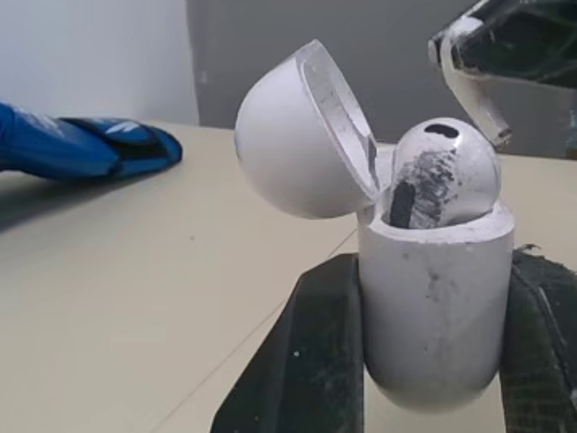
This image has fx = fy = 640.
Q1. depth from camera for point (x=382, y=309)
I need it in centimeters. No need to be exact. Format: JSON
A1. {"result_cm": 8}

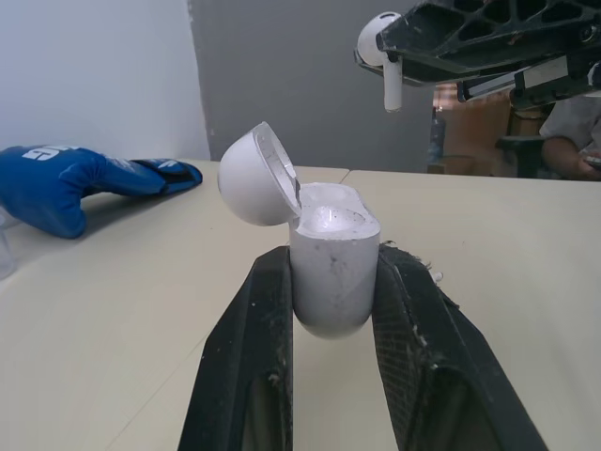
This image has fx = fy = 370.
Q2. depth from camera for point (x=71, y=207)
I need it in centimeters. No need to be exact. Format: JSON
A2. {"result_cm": 44}

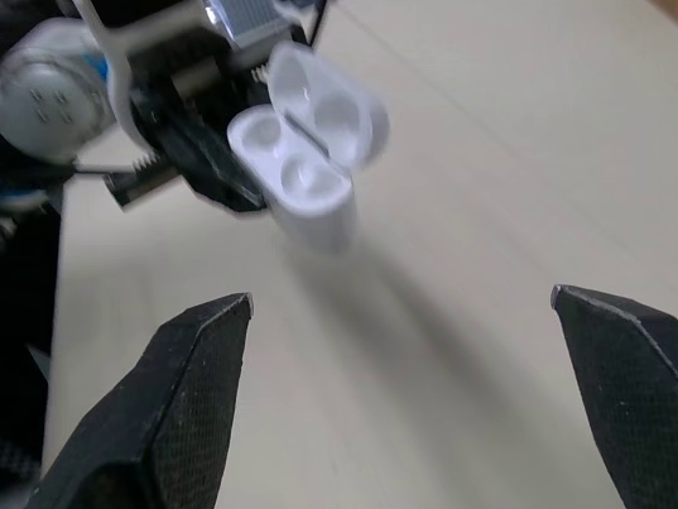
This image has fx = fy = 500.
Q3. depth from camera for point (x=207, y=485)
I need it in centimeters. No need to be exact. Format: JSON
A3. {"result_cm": 7}

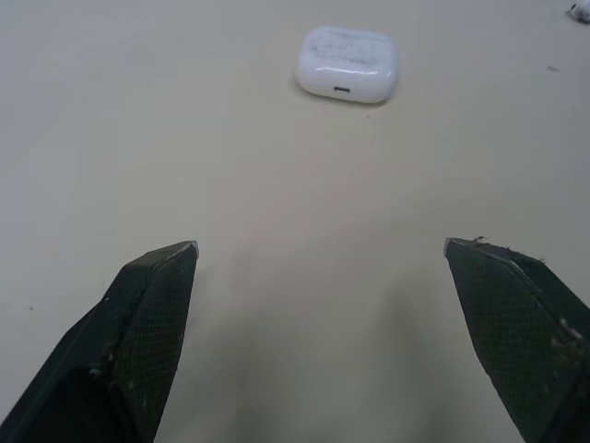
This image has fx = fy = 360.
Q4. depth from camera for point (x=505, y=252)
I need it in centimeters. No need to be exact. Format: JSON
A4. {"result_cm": 8}

